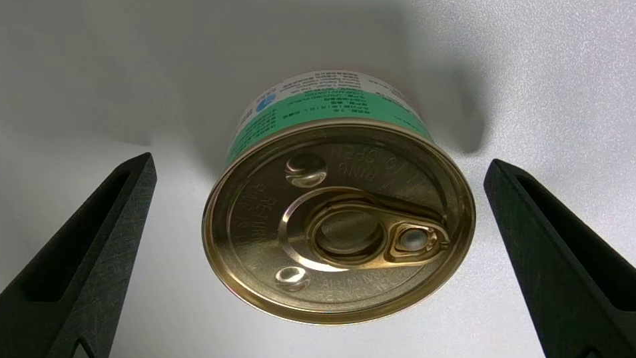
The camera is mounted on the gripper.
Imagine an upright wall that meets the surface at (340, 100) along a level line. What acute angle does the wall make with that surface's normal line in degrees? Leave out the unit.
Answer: 89
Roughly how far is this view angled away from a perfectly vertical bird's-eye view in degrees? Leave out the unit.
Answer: 34
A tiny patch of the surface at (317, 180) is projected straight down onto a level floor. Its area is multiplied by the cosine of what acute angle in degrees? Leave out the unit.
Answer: 1
